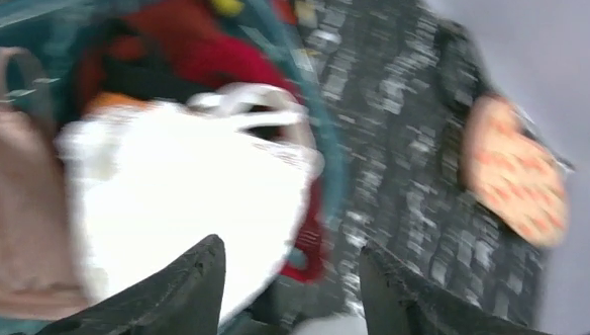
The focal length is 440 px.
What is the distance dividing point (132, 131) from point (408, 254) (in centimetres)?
44.8

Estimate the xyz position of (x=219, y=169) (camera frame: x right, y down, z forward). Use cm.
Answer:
(-4.4, 0.1, 25.4)

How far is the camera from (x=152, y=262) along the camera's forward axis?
242 mm

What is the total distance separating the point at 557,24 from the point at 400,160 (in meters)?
0.338

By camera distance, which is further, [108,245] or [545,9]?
[545,9]

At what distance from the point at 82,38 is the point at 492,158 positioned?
1.987ft

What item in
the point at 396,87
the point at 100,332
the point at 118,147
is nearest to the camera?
the point at 100,332

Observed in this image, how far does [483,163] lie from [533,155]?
0.673ft

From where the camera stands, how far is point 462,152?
689 millimetres

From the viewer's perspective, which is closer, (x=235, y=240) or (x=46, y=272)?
(x=235, y=240)

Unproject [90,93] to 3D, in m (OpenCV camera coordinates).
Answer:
(-0.151, -0.054, 0.324)

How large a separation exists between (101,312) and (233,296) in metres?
0.189

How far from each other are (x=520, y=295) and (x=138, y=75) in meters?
0.772

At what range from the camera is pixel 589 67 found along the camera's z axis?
28.31 inches

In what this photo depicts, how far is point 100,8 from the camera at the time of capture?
1.009 feet

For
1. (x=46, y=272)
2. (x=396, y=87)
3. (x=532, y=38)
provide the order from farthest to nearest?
(x=532, y=38)
(x=396, y=87)
(x=46, y=272)

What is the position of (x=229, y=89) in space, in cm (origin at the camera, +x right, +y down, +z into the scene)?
(-4.2, -5.0, 28.7)

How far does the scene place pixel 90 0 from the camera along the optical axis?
287mm

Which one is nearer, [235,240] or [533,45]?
[235,240]

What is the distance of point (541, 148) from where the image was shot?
0.810 m

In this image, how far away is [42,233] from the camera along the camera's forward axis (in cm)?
28.5

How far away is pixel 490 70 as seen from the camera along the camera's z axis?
31.45 inches

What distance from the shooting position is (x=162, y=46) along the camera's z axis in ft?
1.014
